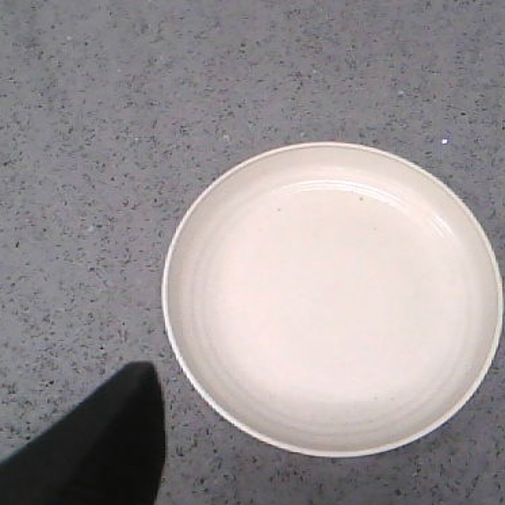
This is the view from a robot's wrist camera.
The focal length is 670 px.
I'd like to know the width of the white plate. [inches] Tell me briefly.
About 7.5 in, judging by the image.
